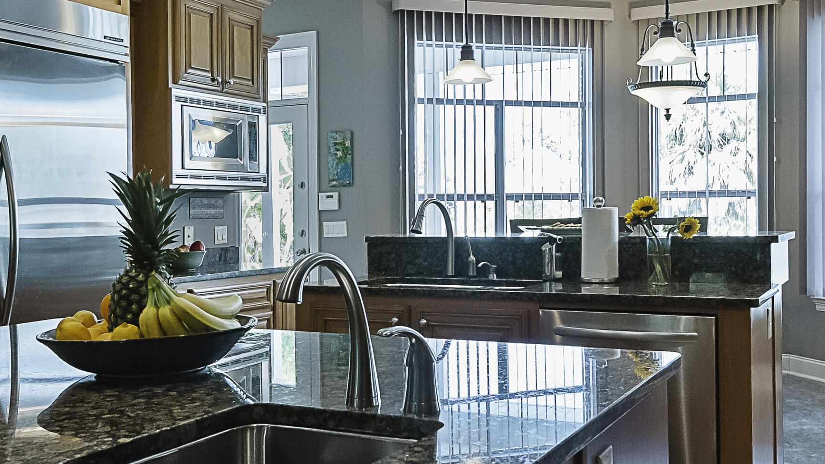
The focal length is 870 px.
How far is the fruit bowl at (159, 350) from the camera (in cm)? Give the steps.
Endpoints: (36, 339), (256, 321)
Real span ≈ 41.4 cm
Span in the image = sqrt((256 - 36)^2 + (339 - 321)^2) = 221 px
Distance from the camera = focal length * real span / span in the image = 870 * 41.4 / 221 = 163.0 cm
